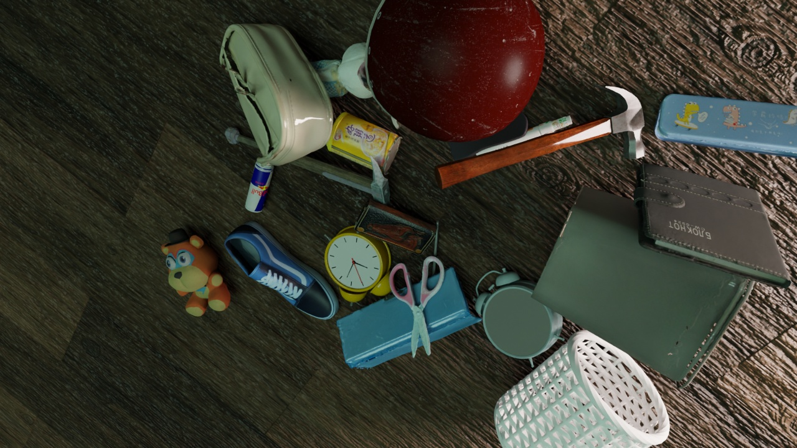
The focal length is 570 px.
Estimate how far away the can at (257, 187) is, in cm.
101.4
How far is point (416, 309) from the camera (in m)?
0.914
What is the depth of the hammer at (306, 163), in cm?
94.6
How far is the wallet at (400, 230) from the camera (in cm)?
93.7
